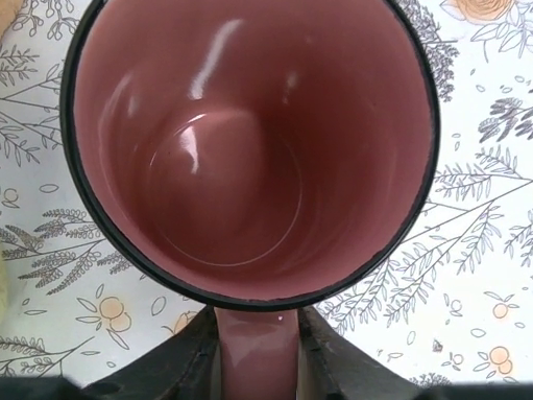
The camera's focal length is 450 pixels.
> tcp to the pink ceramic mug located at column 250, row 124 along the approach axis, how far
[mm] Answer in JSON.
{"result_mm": 49}
